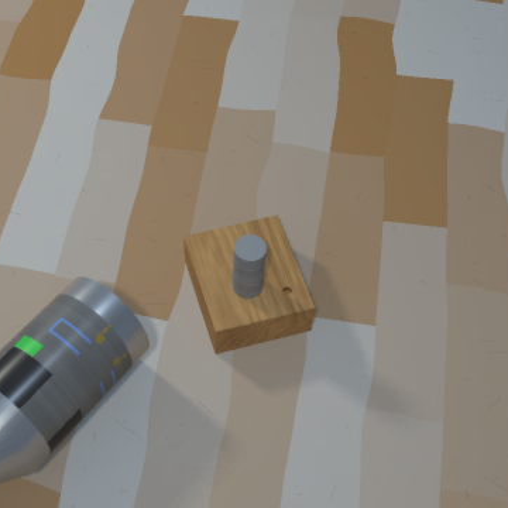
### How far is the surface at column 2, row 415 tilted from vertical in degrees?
72 degrees

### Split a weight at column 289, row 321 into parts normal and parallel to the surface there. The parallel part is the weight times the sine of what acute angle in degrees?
89 degrees

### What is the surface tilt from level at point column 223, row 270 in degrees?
0 degrees

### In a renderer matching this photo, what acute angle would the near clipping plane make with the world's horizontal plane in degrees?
35 degrees

